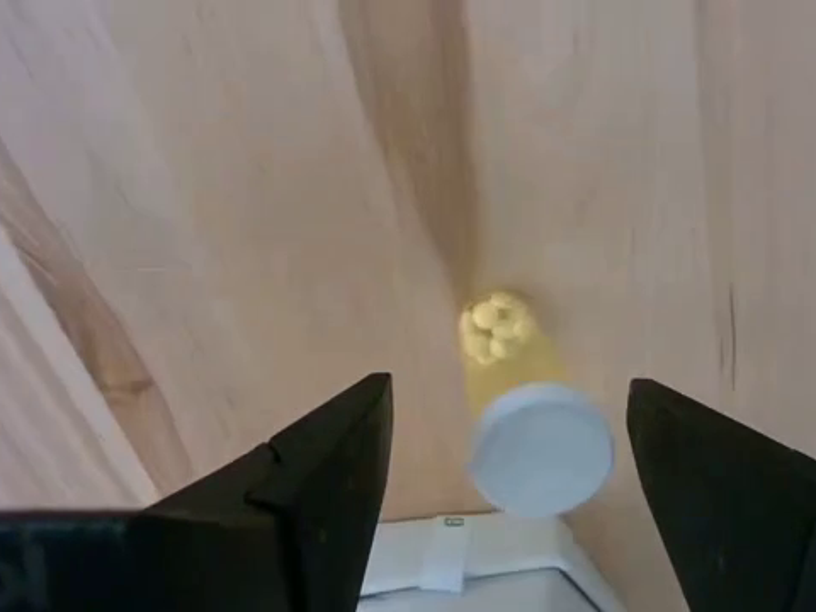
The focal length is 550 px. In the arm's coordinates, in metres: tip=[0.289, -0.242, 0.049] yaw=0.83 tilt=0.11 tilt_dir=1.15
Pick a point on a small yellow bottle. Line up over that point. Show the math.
Small yellow bottle: pixel (541, 447)
Spot straight below the gripper: (518, 406)
Error right in the image ~ 0.003 m
Error up in the image ~ -0.003 m
Image right, in the arm's axes = (cos(yaw), sin(yaw)) = (cos(0.83), sin(0.83)) = (0.675, 0.738)
Image up, in the arm's axes = (-sin(yaw), cos(yaw)) = (-0.738, 0.675)
Move = error right * image right + error up * image up = 0.003 * (0.675, 0.738) + (-0.003) * (-0.738, 0.675) = (0.004, 0.000) m
Target = tip + move = (0.289, -0.242) + (0.004, 0.000) = (0.293, -0.242) m
Distance to move = sqrt(0.004**2 + 0.000**2) = 0.004 m
Lined up before the move (within 0.02 m)? 0.004 < 0.02, so yes
